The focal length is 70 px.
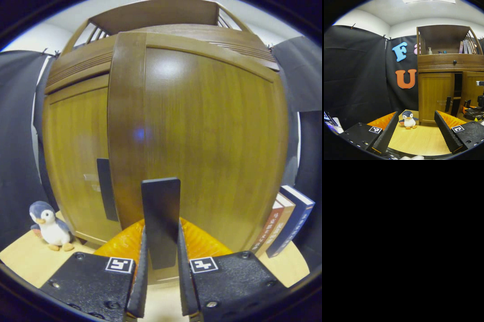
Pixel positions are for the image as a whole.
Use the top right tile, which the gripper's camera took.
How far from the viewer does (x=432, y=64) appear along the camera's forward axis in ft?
1.50

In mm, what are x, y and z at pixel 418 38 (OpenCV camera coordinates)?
(114, -424, 536)

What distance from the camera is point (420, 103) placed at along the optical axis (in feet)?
1.72

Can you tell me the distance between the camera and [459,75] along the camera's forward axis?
1.248ft

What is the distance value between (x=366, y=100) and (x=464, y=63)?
3.391 feet

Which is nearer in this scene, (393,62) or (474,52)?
(474,52)

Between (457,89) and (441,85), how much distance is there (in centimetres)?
13.2

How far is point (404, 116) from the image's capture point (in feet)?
1.75

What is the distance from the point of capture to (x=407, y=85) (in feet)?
3.25

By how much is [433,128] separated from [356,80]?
947 mm

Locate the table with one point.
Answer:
(420,140)

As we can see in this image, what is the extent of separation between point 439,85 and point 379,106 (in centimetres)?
82.8

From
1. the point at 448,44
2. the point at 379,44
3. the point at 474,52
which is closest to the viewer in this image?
the point at 474,52

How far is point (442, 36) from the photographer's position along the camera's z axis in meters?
0.60

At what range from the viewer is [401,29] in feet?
3.65

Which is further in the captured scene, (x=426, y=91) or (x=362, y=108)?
(x=362, y=108)

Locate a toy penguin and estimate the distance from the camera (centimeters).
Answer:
(408,116), 52.6 centimeters

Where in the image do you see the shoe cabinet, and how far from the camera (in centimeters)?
(451, 75), 40.1 centimeters

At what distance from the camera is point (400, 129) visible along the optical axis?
1.689 ft

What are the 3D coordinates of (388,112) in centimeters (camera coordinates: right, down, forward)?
(-26.1, 56.1, 100.4)
